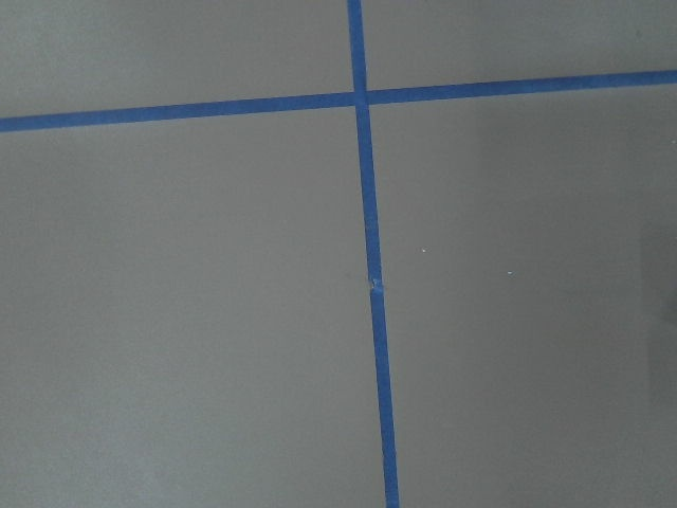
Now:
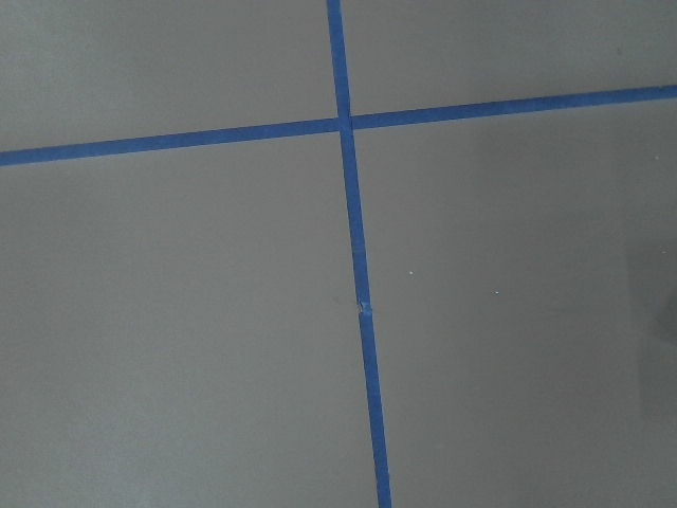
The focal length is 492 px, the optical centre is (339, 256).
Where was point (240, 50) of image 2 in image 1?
[257, 20]
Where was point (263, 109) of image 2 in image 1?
[279, 81]
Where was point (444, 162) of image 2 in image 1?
[460, 140]
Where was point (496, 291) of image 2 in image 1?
[508, 271]
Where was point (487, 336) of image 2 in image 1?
[497, 315]
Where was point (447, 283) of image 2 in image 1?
[460, 261]
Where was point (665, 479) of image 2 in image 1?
[670, 463]
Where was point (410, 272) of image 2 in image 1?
[423, 250]
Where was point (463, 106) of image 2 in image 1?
[481, 84]
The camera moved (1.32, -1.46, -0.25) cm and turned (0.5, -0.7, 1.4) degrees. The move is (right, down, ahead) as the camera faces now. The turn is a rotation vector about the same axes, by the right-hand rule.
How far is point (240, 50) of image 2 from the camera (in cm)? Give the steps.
Match in image 1: (257, 20)
Lens distortion: small
Without the rotation = (257, 20) rotated by (-0.5, 0.7, -1.4) degrees = (258, 28)
Disparity in y = 28 - 50 = -22 px
Pixels from centre = 28 - 256 = -228 px
Depth = (focal length * move down - pixels from centre * move ahead) / disparity = (492 * (-1.46) - (-228) * (-0.25)) / (-22) = (-718.32 - 57) / (-22) = -775.32 / (-22) = 35.2 cm
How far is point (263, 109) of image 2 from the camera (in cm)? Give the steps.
Match in image 1: (279, 81)
Lens distortion: small
Without the rotation = (279, 81) rotated by (-0.5, 0.7, -1.4) degrees = (281, 88)
Disparity in y = 88 - 109 = -21 px
Pixels from centre = 88 - 256 = -168 px
Depth = (focal length * move down - pixels from centre * move ahead) / disparity = (492 * (-1.46) - (-168) * (-0.25)) / (-21) = (-718.32 - 42) / (-21) = -760.32 / (-21) = 36.2 cm
